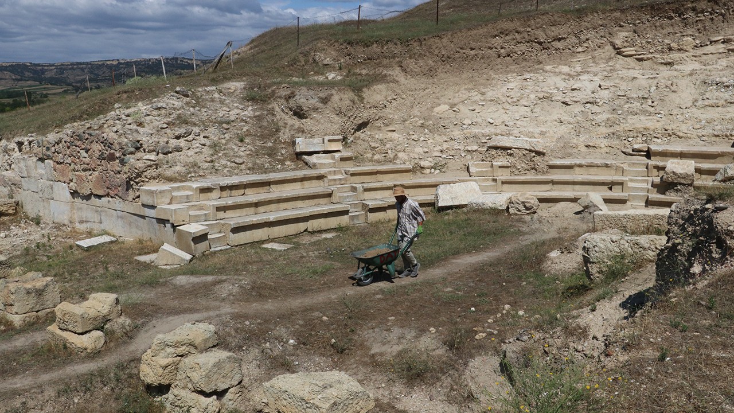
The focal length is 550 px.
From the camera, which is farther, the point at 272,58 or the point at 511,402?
the point at 272,58

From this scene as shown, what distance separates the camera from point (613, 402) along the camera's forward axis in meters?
4.96

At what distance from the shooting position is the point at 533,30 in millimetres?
19750

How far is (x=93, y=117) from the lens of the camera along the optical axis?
1587cm

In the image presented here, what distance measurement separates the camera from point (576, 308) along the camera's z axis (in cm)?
721

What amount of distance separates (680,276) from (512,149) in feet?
32.1

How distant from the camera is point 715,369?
4.98 m

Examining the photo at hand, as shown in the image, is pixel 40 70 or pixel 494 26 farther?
pixel 40 70

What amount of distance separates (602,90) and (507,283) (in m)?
11.3

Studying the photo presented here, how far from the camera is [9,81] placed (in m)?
62.4

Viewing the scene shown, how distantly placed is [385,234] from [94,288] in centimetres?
618

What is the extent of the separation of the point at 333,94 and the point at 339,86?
644 millimetres

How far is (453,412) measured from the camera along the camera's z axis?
5.95m

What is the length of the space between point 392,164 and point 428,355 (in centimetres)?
993

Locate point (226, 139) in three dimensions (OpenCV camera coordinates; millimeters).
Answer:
(-4030, -1929, 15727)

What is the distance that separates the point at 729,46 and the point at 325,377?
18.0 m

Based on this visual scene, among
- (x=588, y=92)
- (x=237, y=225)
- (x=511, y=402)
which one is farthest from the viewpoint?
(x=588, y=92)

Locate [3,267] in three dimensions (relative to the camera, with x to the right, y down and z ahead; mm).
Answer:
(-7222, 1214, 10922)

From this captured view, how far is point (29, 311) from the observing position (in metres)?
8.59

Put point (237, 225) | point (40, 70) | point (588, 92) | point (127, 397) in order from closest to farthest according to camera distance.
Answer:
point (127, 397)
point (237, 225)
point (588, 92)
point (40, 70)

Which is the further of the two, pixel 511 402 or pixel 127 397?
pixel 127 397

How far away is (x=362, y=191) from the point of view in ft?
48.0

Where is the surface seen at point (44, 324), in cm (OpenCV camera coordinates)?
(-499, 182, 849)
